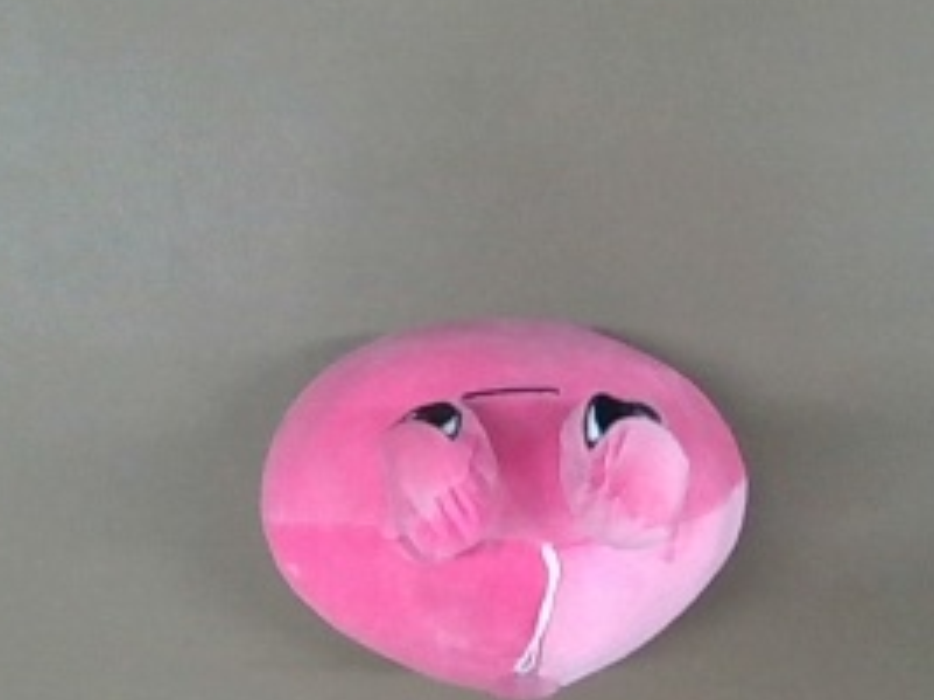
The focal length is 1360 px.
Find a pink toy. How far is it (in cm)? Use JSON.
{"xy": [501, 498], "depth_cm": 46.4}
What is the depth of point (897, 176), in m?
0.615
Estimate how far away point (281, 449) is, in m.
0.524
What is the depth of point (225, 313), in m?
0.610
